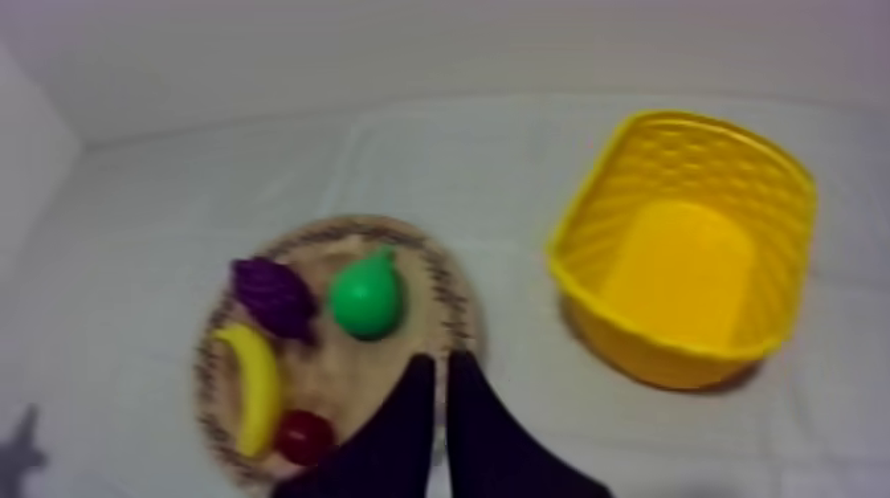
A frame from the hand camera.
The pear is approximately 69 mm in width.
